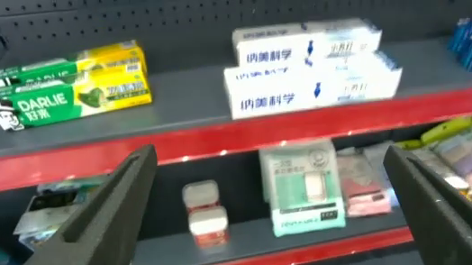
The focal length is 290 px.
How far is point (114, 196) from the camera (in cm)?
9.7
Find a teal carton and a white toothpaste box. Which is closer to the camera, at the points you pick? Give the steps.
Teal carton: at (303, 194), depth ≈ 69.2 cm
White toothpaste box: at (285, 43), depth ≈ 43.4 cm
Depths: 43.4 < 69.2
Answer: white toothpaste box
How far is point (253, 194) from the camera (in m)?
0.781
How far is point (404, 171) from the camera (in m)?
0.109
